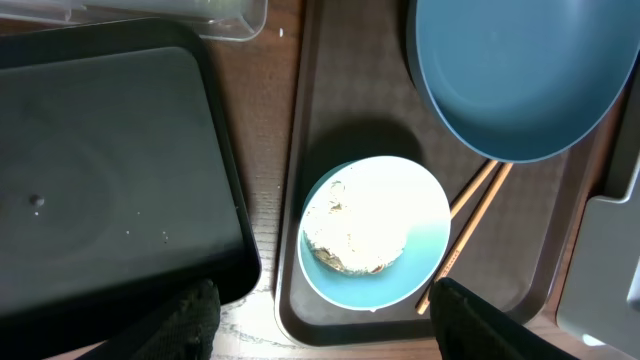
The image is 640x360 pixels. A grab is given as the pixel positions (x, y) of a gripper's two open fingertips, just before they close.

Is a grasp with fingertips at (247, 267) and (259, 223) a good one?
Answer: No

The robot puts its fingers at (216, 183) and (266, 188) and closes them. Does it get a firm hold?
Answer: No

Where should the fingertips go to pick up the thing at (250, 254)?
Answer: [[228, 244], [277, 246]]

